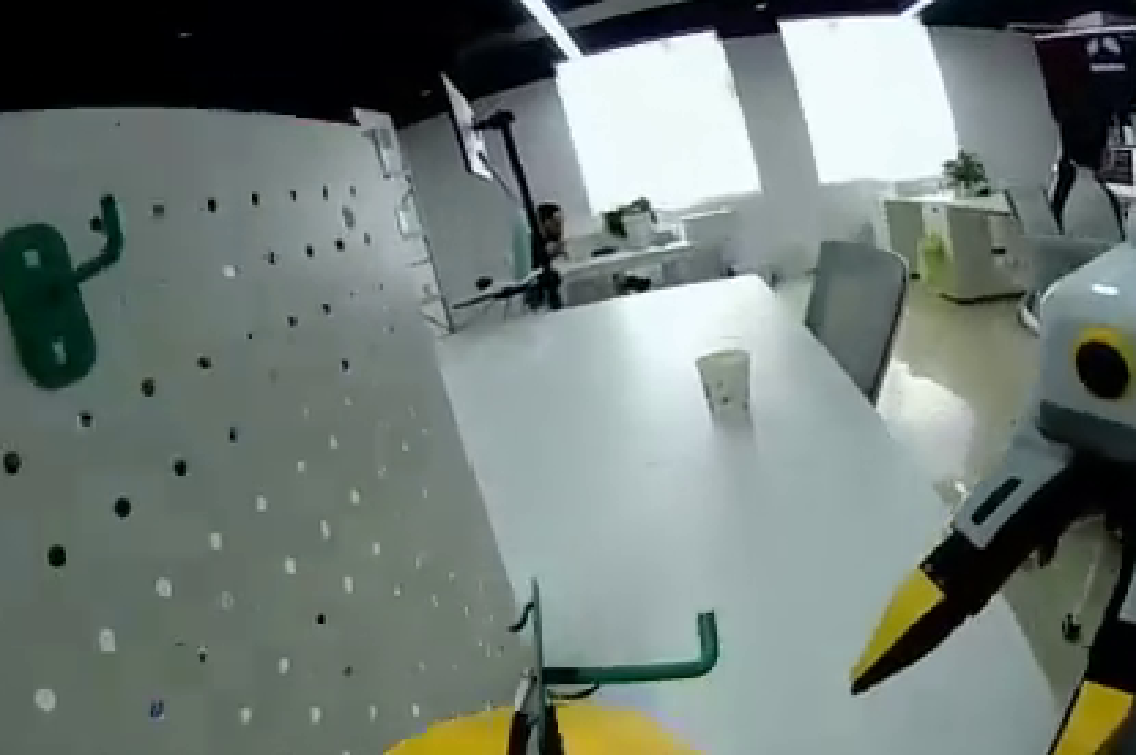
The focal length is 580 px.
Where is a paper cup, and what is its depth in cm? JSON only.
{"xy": [726, 384], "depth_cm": 68.3}
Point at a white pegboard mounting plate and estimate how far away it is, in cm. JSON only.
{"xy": [105, 592], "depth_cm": 12.0}
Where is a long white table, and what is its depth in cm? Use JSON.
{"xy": [734, 592], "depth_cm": 41.9}
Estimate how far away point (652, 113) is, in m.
4.70
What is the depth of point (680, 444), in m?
0.69
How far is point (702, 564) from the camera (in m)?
0.46
